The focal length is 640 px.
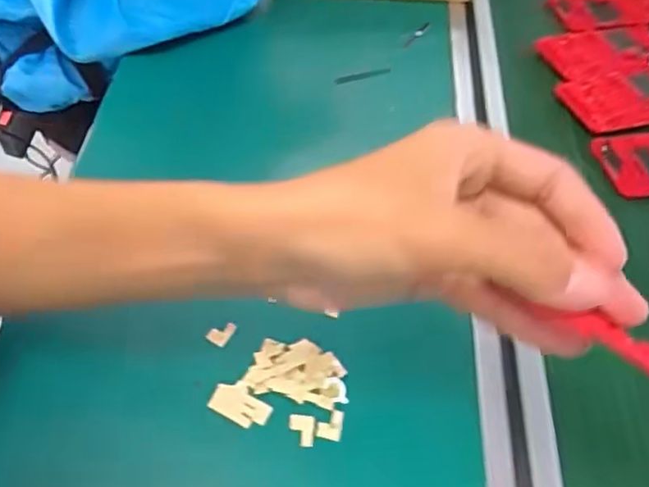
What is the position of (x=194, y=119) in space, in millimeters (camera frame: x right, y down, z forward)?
(-137, -130, 651)

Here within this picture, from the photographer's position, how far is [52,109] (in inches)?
30.93

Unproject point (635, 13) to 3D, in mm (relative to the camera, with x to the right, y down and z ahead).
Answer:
(301, -230, 694)

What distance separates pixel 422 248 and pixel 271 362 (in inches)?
7.03

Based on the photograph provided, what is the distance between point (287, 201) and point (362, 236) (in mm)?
36

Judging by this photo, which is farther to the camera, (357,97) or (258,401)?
(357,97)

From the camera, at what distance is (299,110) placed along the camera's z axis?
0.642 m

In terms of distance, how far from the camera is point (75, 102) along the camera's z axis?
0.759 m

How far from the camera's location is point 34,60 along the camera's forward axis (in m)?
0.745

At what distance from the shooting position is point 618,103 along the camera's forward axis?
0.589 m

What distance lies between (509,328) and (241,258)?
0.123 meters

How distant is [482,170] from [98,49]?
435 millimetres

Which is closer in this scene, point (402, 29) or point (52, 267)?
point (52, 267)

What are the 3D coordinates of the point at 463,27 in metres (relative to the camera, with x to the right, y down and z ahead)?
(0.131, -0.212, 0.655)

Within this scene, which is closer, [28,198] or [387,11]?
[28,198]

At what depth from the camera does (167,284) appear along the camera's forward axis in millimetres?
296

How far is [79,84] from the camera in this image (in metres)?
0.742

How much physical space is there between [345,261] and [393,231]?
2.4 cm

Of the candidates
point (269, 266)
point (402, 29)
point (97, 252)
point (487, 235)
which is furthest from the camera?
point (402, 29)

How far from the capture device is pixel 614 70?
614 mm

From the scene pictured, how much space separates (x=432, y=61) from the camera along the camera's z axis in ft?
2.019

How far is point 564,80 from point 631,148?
88 millimetres

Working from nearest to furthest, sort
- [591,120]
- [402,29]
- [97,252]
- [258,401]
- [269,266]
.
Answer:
[269,266]
[97,252]
[258,401]
[591,120]
[402,29]
